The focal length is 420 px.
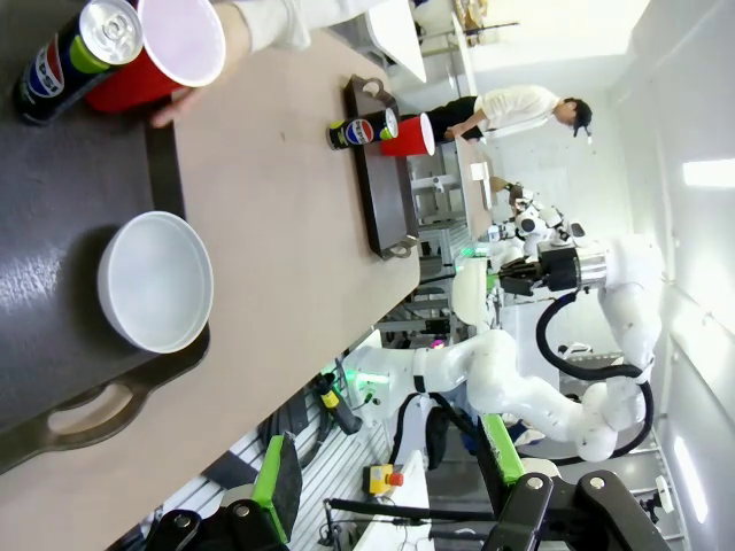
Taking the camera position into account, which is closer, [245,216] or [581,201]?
[245,216]

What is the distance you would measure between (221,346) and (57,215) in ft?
0.879

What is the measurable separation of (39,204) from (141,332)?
0.143 m

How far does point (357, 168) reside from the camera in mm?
904

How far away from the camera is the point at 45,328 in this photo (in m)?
0.263

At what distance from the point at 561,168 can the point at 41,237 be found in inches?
178.75

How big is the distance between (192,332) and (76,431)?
14.5 centimetres

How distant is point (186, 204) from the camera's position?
429mm

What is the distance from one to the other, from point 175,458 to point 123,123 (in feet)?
1.160

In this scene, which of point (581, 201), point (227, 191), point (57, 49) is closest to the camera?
point (57, 49)

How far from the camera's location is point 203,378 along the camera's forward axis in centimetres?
46.6

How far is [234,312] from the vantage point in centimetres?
52.3

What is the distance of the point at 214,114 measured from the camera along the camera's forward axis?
486 mm

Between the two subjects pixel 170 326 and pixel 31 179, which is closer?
pixel 31 179

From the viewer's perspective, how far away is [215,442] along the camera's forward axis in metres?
0.464

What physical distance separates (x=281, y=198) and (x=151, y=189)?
28.4cm

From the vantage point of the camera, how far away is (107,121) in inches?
12.43

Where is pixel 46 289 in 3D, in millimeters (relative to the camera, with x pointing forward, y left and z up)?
(266, 247, -4)

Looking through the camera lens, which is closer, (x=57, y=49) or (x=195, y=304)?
(x=57, y=49)

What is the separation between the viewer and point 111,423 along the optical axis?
31.4cm

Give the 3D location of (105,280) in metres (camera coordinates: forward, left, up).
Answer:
(0.292, 0.203, 0.003)

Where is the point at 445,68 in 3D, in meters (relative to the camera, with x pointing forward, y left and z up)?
(3.734, -0.869, 2.167)

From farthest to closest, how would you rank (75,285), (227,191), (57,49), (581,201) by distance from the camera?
1. (581,201)
2. (227,191)
3. (75,285)
4. (57,49)
